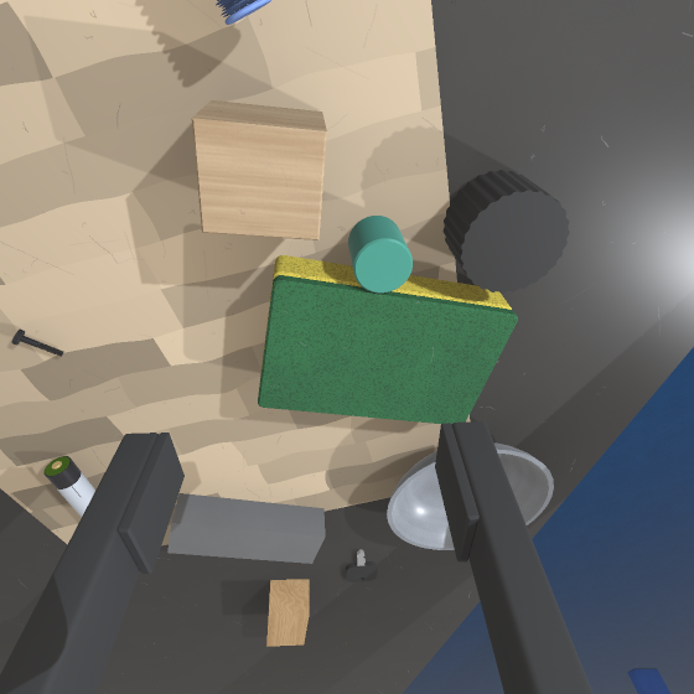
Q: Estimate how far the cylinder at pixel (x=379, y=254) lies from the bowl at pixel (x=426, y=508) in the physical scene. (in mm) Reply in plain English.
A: I'd say 202mm.
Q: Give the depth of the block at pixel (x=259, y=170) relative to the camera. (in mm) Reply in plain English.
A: Estimated at 135mm.
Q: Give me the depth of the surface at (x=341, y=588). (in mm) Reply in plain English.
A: Depth: 375mm.
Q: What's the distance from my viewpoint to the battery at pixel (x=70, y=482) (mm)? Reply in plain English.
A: Somewhere near 247mm.
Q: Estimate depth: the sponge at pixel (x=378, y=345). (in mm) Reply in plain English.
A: Estimated at 192mm.
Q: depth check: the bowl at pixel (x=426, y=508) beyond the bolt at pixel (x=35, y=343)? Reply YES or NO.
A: YES
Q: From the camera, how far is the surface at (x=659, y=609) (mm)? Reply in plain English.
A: That's 2015mm.
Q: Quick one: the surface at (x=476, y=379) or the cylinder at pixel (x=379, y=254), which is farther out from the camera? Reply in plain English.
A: The surface at (x=476, y=379) is deeper.
